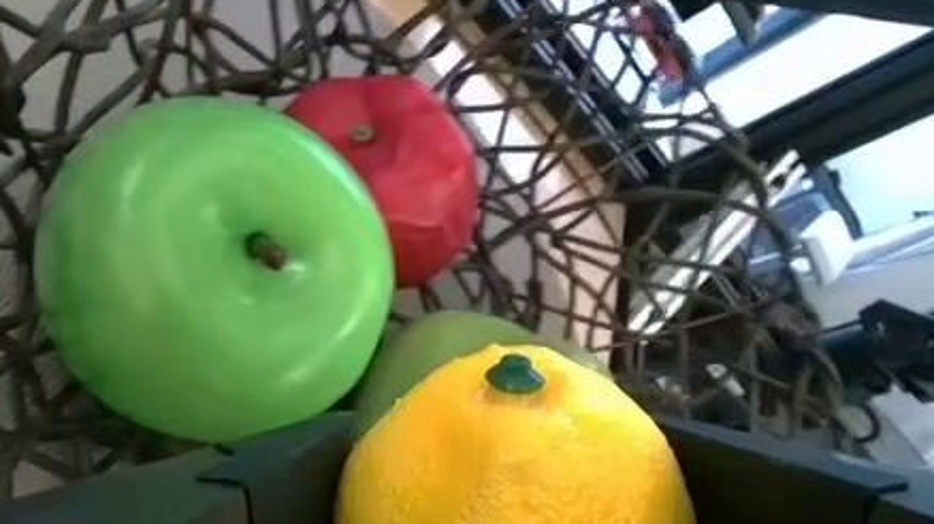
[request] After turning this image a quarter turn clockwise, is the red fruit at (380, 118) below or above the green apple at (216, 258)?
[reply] Below
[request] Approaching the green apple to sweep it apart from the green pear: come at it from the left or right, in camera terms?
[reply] Right
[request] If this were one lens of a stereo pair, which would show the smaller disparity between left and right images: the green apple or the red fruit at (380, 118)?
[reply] The red fruit
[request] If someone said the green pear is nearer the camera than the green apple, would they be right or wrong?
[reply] Wrong
